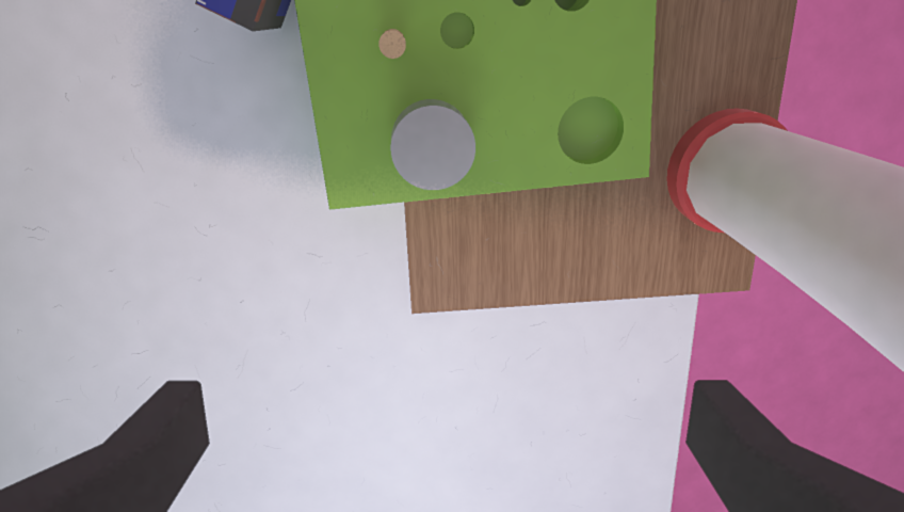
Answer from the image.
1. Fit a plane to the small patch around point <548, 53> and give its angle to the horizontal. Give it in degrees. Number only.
0
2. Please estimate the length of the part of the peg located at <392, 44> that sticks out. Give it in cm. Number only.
3
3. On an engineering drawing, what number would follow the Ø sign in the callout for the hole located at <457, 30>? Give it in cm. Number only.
2
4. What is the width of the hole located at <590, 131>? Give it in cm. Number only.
4
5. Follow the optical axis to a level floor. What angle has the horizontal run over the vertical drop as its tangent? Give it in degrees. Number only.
22
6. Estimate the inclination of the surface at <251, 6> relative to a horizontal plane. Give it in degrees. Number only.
0
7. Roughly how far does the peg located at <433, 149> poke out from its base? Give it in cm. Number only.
3
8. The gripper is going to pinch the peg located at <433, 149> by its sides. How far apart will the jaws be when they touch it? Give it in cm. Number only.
5
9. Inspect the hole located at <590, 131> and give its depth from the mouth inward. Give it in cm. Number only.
1
